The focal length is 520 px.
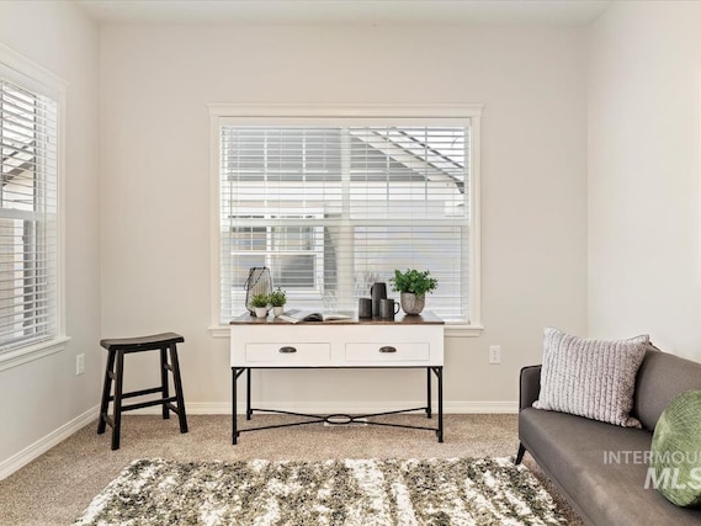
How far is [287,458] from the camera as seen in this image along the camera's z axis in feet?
9.37

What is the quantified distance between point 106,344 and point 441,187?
2.41 meters

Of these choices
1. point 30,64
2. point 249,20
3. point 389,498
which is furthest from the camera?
point 249,20

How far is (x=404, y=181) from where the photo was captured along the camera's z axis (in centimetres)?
372

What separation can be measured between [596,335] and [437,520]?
1.98 metres

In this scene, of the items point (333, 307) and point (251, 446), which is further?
point (333, 307)

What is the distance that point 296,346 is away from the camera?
3083 millimetres

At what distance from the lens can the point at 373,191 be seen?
373 centimetres

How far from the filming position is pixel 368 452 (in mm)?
2928

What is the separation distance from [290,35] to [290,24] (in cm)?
7

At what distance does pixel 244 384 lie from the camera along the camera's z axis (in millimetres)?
3684

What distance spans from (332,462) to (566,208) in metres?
2.32

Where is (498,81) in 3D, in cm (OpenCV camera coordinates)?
(103, -127, 363)

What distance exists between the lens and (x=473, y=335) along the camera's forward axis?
144 inches

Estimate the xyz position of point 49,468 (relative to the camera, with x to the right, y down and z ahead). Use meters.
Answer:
(-1.58, 1.08, 2.77)

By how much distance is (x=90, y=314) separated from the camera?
3.54 meters

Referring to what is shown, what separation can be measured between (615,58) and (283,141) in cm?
221

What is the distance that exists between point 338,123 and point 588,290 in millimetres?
2104

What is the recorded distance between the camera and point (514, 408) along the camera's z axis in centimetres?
367

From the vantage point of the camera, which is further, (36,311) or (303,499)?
(36,311)

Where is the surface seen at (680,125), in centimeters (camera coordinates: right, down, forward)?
(165, -69, 257)

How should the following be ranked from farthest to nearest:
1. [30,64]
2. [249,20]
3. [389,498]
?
[249,20] > [30,64] > [389,498]

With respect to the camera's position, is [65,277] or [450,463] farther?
[65,277]
